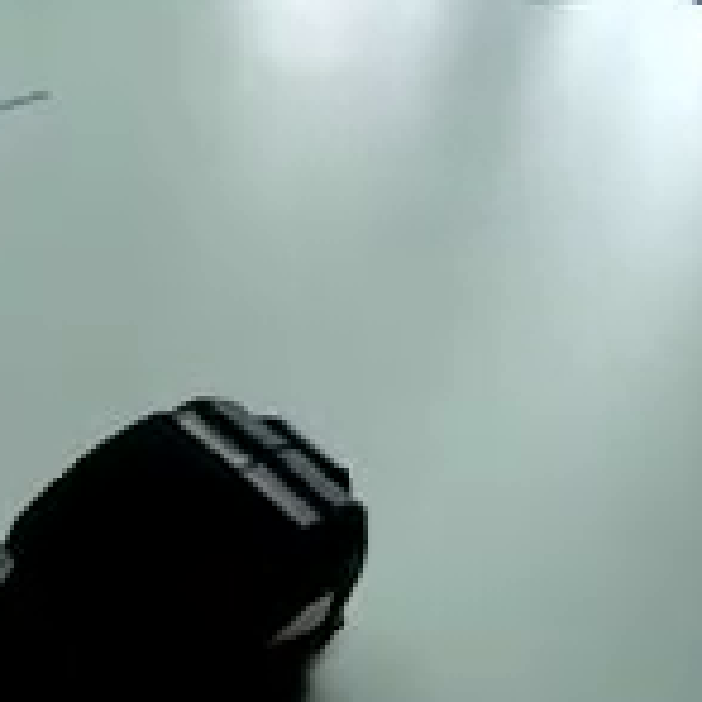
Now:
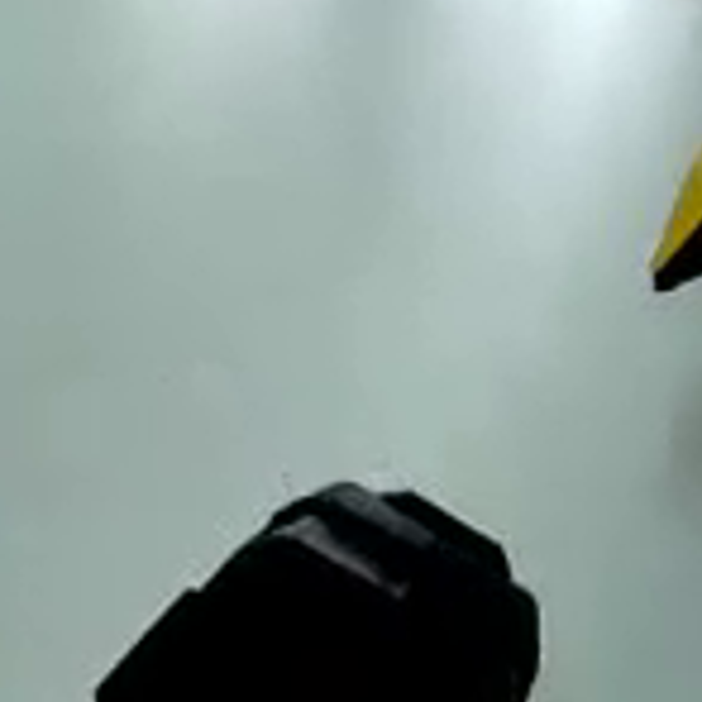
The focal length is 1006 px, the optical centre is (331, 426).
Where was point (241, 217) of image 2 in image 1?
[281, 259]
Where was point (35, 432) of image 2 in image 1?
[66, 407]
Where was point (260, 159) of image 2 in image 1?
[309, 214]
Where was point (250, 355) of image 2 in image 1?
[264, 372]
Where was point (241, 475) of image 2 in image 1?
hidden
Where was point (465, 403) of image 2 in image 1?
[447, 434]
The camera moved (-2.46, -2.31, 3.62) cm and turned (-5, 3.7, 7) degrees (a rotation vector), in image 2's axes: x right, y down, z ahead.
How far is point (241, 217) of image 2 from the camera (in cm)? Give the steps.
Same point in image 1: (281, 259)
Lens distortion: small
Without the rotation = (281, 259) rotated by (5, -3.7, -7) degrees = (188, 178)
Shift in x = 188 - 241 = -53 px
Pixels from centre = 188 - 331 = -143 px
Depth = (focal length · move right - pixels from centre · move ahead) / shift = (1006 · (-2.46) - (-143) · 3.62) / (-53) = (-2474.76 - (-517.66)) / (-53) = -1957.1 / (-53) = 36.9 cm
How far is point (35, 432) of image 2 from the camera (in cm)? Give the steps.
Same point in image 1: (66, 407)
Lens distortion: too large to triangulate
Depth ≈ 26.7 cm
